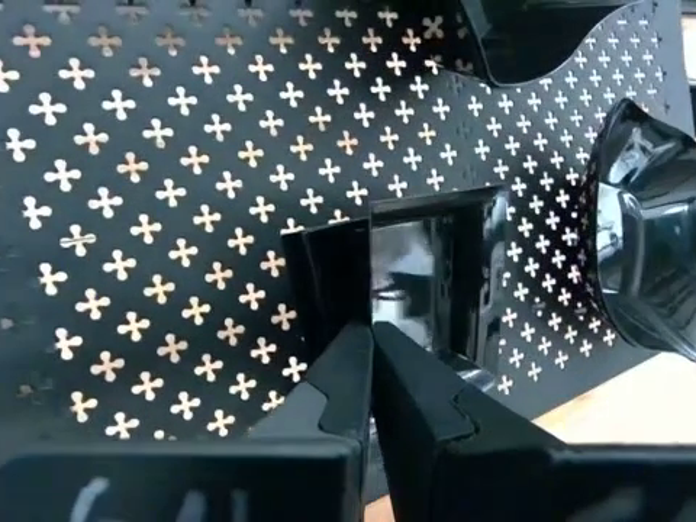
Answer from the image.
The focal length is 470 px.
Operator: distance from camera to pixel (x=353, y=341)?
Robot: That's 9.3 cm.
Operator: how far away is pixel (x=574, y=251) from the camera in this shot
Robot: The camera is 19.8 cm from pixel (x=574, y=251).
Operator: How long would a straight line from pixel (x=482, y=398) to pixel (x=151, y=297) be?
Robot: approx 8.7 cm
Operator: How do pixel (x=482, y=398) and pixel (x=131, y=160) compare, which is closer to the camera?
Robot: That's pixel (x=482, y=398).
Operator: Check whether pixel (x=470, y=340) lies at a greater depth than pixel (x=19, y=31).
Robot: Yes
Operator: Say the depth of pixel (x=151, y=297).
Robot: About 11.9 cm.
